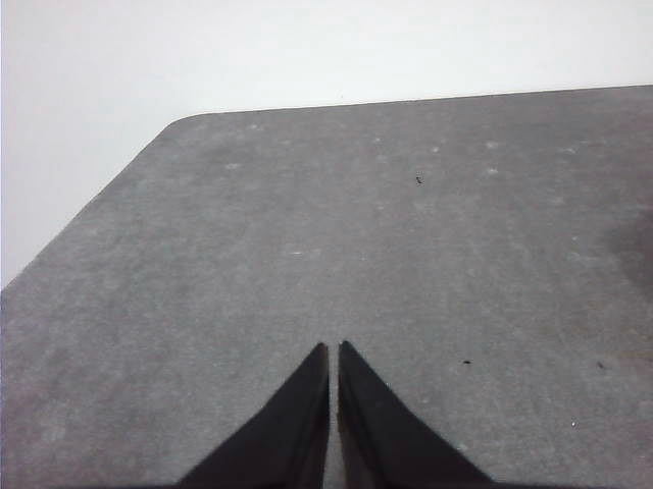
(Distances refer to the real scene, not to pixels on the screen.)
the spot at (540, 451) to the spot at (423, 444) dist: 178 millimeters
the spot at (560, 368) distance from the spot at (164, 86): 659 millimeters
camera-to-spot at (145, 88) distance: 700 millimeters
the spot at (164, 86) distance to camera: 700 millimeters
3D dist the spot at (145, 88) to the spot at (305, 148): 300 millimeters
